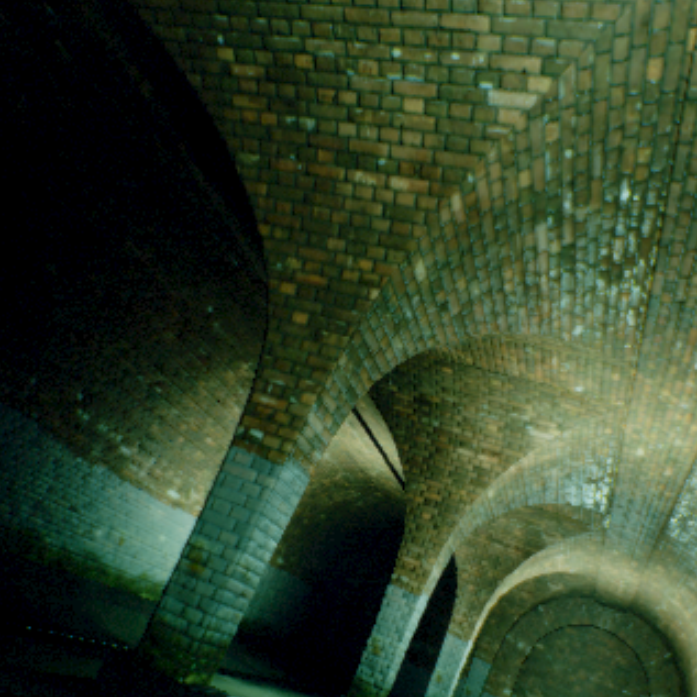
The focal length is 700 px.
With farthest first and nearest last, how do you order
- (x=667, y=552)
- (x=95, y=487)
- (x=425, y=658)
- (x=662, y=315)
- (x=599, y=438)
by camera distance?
(x=425, y=658) > (x=667, y=552) > (x=95, y=487) > (x=599, y=438) > (x=662, y=315)

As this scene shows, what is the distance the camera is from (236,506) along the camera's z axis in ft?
15.7

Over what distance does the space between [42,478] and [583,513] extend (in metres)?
8.40

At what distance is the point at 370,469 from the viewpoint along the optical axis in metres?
14.2

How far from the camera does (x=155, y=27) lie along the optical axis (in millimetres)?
5410

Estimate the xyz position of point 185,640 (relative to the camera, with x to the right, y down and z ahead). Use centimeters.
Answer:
(-108, 193, 442)

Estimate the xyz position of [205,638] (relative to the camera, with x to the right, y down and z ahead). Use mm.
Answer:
(-951, 1932, 4445)

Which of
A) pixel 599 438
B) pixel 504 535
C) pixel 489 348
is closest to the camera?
pixel 489 348

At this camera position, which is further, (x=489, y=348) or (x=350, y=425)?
(x=350, y=425)

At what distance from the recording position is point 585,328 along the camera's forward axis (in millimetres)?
6404

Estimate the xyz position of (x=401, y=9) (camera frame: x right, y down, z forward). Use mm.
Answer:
(315, -1908, 4470)

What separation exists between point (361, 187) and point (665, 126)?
1.92 m

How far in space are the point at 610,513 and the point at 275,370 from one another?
7454mm

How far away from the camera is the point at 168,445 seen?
1156cm

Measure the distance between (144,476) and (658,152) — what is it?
9095mm

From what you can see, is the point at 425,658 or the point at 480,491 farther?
the point at 425,658

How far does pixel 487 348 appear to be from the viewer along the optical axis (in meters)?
7.84

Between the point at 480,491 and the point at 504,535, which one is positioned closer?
the point at 480,491

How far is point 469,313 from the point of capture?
585 cm

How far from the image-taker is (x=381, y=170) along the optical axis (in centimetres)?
496

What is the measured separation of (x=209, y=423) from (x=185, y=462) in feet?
2.73

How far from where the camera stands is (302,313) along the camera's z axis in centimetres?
526

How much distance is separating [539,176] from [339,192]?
53.2 inches
